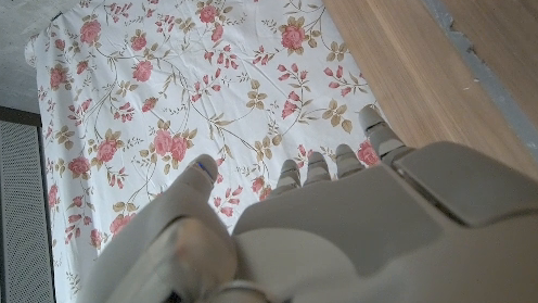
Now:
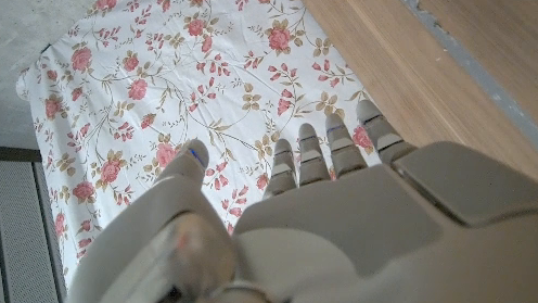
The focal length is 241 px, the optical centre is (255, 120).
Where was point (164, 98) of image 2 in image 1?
[168, 83]
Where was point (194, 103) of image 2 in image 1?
[198, 93]
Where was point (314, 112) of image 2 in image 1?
[320, 120]
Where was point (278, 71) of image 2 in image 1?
[287, 71]
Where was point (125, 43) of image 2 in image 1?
[135, 22]
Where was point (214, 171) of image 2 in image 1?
hidden
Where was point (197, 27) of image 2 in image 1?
[210, 14]
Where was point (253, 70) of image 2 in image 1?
[261, 66]
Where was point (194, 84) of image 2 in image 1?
[200, 73]
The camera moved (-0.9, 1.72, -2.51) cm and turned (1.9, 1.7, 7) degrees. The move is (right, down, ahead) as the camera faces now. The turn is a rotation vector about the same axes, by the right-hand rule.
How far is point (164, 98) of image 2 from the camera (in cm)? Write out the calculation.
Match in image 1: (168, 83)
Lens distortion: small
Without the rotation = (168, 83) rotated by (-1.9, -1.7, -7) degrees = (157, 102)
Disparity in x = 157 - 164 = -7 px, too small to triangulate
Depth ≈ 65.5 cm
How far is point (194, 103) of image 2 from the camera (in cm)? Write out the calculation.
Match in image 1: (198, 93)
Lens distortion: small
Without the rotation = (198, 93) rotated by (-1.9, -1.7, -7) degrees = (188, 108)
Disparity in x = 188 - 194 = -6 px, too small to triangulate
Depth ≈ 62.3 cm
